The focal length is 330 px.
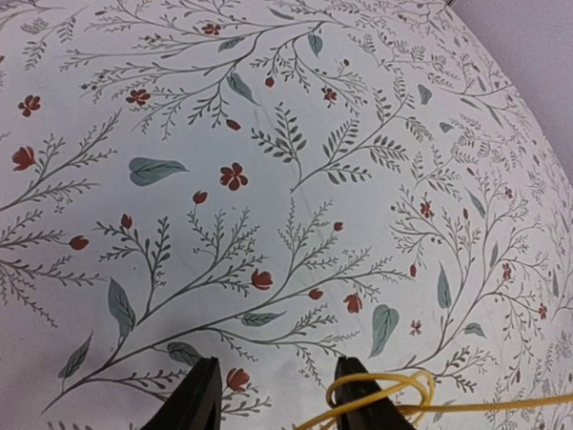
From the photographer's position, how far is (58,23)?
17.9cm

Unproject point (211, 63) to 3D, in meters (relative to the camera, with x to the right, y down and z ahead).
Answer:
(-0.053, -0.107, 0.209)

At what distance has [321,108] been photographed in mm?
228

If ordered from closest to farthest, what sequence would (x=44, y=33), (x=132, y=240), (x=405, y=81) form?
(x=132, y=240) → (x=44, y=33) → (x=405, y=81)

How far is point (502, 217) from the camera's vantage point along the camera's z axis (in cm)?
26.3

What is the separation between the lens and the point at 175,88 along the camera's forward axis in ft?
0.63

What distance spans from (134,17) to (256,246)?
20.2 centimetres

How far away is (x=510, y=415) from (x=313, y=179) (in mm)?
254

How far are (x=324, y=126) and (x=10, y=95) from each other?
0.22 m

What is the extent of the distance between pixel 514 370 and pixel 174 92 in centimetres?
33.7

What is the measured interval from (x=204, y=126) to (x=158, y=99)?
3.6 centimetres

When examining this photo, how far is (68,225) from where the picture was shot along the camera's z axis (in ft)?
0.46

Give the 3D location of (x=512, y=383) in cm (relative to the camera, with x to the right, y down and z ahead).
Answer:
(18.9, 14.1, 20.1)

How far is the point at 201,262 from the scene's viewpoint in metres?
0.16

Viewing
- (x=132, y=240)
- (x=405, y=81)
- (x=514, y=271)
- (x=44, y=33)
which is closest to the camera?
(x=132, y=240)

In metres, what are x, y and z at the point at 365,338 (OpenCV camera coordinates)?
(0.046, 0.072, 0.175)

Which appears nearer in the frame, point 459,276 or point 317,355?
point 317,355

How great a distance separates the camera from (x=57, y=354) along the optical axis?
118 millimetres

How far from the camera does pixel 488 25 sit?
442 mm

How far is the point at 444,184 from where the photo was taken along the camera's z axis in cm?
24.6

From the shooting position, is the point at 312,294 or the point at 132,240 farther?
the point at 312,294

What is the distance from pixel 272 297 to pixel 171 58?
0.566ft

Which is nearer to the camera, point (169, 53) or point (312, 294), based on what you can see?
point (312, 294)
